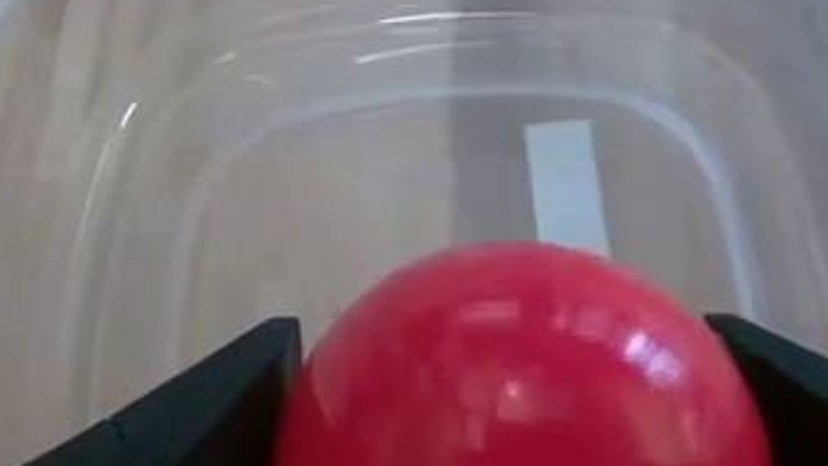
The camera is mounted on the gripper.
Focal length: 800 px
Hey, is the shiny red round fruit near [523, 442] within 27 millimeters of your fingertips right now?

no

